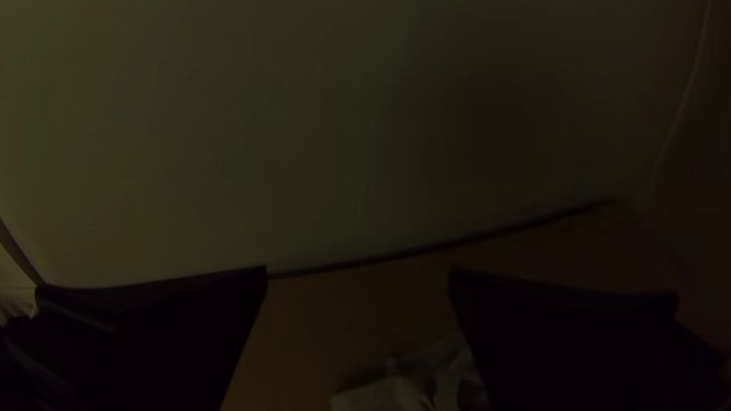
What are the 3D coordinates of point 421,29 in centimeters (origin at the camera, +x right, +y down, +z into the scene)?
(6.8, -21.0, 32.3)

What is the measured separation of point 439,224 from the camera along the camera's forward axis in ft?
1.880

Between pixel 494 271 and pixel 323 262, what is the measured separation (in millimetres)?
322

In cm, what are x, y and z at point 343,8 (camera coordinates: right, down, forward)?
(-2.3, -21.6, 29.0)

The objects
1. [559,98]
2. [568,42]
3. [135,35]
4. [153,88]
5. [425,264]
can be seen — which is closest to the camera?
[135,35]

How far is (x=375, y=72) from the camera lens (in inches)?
13.86

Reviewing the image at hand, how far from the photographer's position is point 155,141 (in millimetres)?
335

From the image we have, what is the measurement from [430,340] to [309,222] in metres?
0.270

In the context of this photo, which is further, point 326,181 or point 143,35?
point 326,181

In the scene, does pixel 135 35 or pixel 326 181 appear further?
pixel 326 181

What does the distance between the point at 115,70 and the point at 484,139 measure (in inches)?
21.04

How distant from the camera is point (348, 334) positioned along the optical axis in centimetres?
45.8

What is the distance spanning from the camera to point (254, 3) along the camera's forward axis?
0.262 meters

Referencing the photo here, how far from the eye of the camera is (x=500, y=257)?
1.856ft

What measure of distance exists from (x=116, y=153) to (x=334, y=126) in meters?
0.317

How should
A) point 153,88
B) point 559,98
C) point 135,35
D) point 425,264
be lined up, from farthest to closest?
point 425,264
point 559,98
point 153,88
point 135,35

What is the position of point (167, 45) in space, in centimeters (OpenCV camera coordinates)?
(-22.3, -18.0, 26.2)

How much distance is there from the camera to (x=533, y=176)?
0.553 m

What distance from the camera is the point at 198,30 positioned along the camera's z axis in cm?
26.4

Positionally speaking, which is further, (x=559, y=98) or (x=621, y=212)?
(x=621, y=212)

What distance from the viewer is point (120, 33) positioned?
22.9 cm

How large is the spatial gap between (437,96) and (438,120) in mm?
38

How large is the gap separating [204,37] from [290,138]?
0.172 meters
